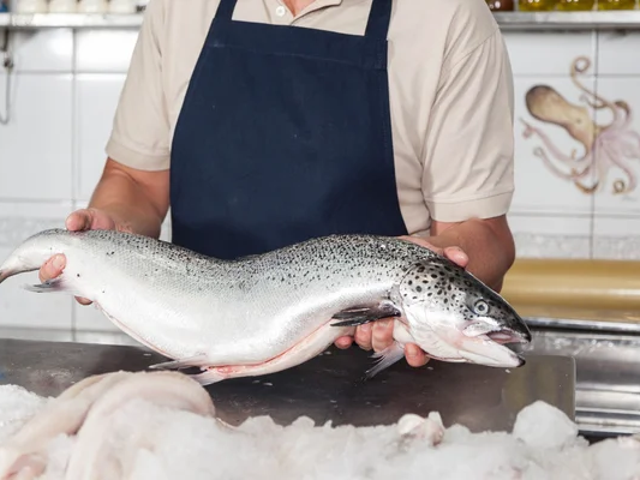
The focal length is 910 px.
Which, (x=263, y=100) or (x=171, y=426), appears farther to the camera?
(x=263, y=100)

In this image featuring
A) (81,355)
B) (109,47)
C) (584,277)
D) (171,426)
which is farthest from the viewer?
(109,47)

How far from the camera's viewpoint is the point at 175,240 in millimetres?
1956

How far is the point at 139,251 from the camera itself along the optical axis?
59.6 inches

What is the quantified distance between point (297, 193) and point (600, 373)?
2.49 ft

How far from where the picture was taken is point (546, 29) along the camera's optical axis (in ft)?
10.3

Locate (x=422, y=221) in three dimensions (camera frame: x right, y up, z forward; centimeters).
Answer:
(21, 4, 191)

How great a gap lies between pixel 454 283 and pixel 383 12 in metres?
0.73

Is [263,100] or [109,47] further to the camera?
[109,47]

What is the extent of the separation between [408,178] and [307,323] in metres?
0.56

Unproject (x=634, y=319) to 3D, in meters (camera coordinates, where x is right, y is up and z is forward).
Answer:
(0.76, -0.19, 2.20)

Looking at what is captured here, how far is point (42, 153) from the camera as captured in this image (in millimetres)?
3399

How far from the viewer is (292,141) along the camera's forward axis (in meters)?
1.80

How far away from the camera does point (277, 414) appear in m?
1.31

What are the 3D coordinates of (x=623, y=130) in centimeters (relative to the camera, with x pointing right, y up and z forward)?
(104, 37, 312)

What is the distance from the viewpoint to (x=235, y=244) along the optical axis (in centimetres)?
186

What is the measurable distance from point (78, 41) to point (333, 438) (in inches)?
105

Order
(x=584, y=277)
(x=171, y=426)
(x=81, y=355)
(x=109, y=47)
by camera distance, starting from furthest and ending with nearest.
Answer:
(x=109, y=47) → (x=584, y=277) → (x=81, y=355) → (x=171, y=426)

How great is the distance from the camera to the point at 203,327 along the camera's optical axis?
1.44m

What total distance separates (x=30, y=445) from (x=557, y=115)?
254 cm

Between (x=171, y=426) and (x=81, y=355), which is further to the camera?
(x=81, y=355)

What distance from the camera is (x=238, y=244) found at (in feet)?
6.09

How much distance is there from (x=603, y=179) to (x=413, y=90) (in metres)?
1.57
